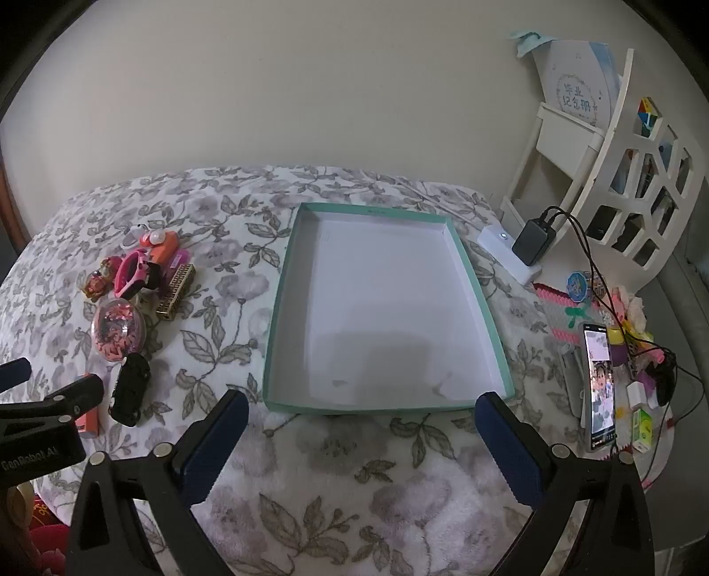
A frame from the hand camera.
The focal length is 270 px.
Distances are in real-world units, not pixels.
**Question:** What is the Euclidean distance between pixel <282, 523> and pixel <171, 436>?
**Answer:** 12.8 cm

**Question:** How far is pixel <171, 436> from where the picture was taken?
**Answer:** 19.0 cm

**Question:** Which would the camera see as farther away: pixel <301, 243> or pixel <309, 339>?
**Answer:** pixel <301, 243>

